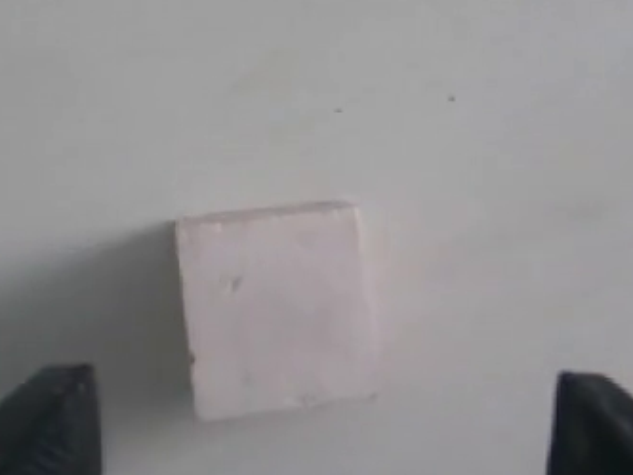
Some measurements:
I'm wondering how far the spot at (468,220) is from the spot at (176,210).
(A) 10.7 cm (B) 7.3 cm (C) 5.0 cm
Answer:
B
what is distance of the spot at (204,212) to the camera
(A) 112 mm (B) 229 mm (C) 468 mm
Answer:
B
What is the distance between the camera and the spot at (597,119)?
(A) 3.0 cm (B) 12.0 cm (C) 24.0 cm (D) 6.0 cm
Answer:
C
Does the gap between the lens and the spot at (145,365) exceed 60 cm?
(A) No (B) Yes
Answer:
A
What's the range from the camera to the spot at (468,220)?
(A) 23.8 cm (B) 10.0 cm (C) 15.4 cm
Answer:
A
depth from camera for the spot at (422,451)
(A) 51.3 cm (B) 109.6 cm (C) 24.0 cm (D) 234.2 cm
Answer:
C
